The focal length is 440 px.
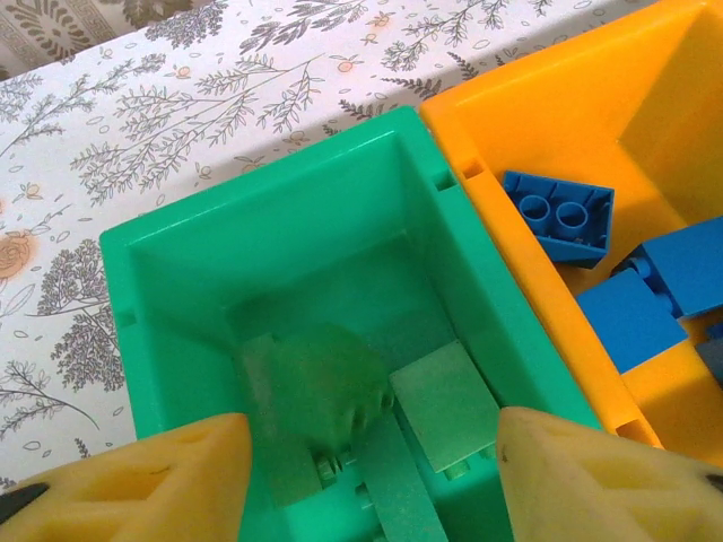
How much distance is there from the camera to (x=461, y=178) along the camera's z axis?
14.3cm

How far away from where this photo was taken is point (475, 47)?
26.4cm

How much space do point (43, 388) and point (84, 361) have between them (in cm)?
2.3

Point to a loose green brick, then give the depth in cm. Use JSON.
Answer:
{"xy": [322, 390], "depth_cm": 15.6}

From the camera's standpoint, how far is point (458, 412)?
15.9cm

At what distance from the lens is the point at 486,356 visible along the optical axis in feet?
0.524

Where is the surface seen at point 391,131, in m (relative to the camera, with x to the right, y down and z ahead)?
(0.009, -0.049, 0.153)

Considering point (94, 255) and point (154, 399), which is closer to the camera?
point (154, 399)

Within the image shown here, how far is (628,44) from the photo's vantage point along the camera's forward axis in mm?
161

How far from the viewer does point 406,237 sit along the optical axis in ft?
0.709

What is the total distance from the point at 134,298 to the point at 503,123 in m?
0.149

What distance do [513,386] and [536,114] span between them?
0.109 meters

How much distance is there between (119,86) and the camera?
0.289 meters

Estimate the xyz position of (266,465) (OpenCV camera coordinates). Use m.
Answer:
(-0.036, 0.071, 0.160)

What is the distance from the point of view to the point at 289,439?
16.3 cm

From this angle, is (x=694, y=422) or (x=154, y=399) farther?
(x=694, y=422)

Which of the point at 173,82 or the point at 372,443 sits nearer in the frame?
the point at 372,443

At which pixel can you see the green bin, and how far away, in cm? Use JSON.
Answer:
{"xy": [170, 271], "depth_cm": 16.5}

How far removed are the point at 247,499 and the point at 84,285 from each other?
0.525 feet
